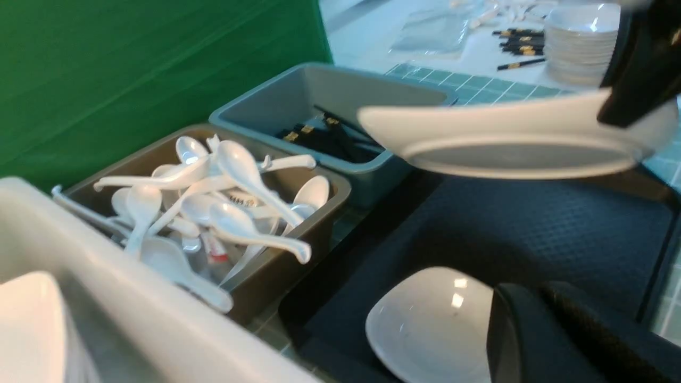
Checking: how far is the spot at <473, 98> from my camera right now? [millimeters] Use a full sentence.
The z-distance from the camera to the spot at <473, 98> is 844 millimetres.
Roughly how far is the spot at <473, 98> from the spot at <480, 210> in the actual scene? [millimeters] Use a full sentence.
As the crow flies, the spot at <473, 98> to the spot at <480, 210> is 311 millimetres.
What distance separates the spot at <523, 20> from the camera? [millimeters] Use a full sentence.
The photo places the spot at <523, 20> at a depth of 1093 millimetres.
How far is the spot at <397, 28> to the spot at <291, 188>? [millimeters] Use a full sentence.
The spot at <397, 28> and the spot at <291, 188> sit about 735 millimetres from each other.
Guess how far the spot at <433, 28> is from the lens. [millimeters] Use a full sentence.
In camera coordinates, the spot at <433, 28> has a depth of 1141 millimetres.
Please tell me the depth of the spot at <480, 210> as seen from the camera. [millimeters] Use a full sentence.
In this image, the depth of the spot at <480, 210> is roughly 604 millimetres.
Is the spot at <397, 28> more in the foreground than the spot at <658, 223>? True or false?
false
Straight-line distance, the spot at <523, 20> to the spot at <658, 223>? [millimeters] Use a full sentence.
The Euclidean distance from the spot at <523, 20> to the spot at <658, 223> measures 702 millimetres.
